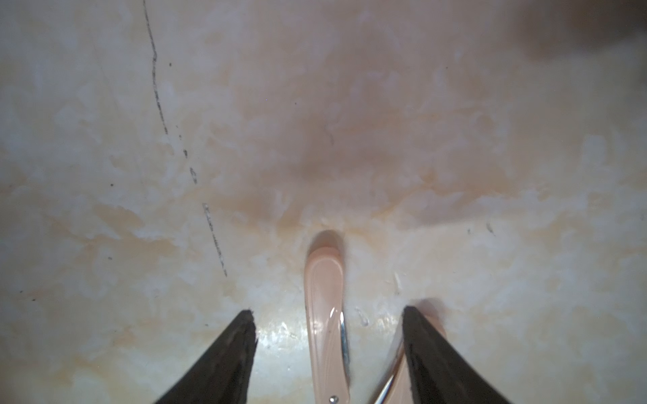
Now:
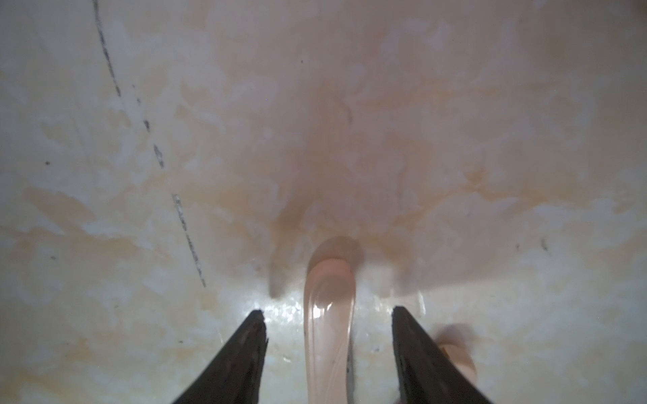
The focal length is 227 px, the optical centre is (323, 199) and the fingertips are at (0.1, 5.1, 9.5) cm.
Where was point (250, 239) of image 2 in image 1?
[261, 235]
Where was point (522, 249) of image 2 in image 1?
[472, 232]
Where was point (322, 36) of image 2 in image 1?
[310, 85]
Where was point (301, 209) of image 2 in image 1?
[299, 210]
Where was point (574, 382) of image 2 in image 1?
[534, 345]
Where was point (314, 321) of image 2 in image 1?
[313, 301]
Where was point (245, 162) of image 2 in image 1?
[257, 176]
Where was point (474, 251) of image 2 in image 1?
[435, 236]
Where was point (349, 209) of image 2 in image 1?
[336, 207]
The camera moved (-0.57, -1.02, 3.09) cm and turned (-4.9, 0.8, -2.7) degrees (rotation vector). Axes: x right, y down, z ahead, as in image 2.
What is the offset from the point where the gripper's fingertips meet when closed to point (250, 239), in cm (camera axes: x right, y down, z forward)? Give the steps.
In image 1: (261, 235)
Lens distortion: small
Corrected for the turn = (261, 235) rotated by (4.9, -0.8, 2.7) degrees = (257, 212)
Disparity in y = 212 - 239 = -27 px
Pixels from centre = 212 - 199 = 13 px
Depth = (focal length × move down - pixels from centre × move ahead) / disparity = (227 × (-1.02) - 13 × 3.09) / (-27) = (-231.54 - 40.17) / (-27) = -271.71 / (-27) = 10.1 cm
Right of the camera = (x - centre x) × depth / focal length = (250 - 323) × 10.1 / 227 = -3.2 cm
Down from the camera = (y - centre y) × depth / focal length = (239 - 199) × 10.1 / 227 = 1.8 cm
From the fingertips = (right, down, depth) - fingertips = (-3.2, 1.8, 10.1) - (0.1, 5.1, 9.5) = (-3.3, -3.3, 0.6) cm
If I closed now, would that point be between the fingertips? no
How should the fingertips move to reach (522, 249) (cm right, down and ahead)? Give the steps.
In image 1: (472, 232)
Lens distortion: small
Corrected for the turn = (472, 232) rotated by (4.9, -0.8, 2.7) degrees = (465, 219)
Disparity in x = 465 - 522 = -57 px
Pixels from centre = 465 - 323 = 142 px
Depth = (focal length × move right - pixels from centre × move ahead) / disparity = (227 × (-0.57) - 142 × 3.09) / (-57) = (-129.39 - 438.78) / (-57) = -568.17 / (-57) = 10.0 cm
Right of the camera = (x - centre x) × depth / focal length = (522 - 323) × 10.0 / 227 = 8.8 cm
Down from the camera = (y - centre y) × depth / focal length = (249 - 199) × 10.0 / 227 = 2.2 cm
From the fingertips = (right, down, depth) - fingertips = (8.8, 2.2, 10.0) - (0.1, 5.1, 9.5) = (8.7, -2.9, 0.5) cm
If I closed now, would that point be between the fingertips? no
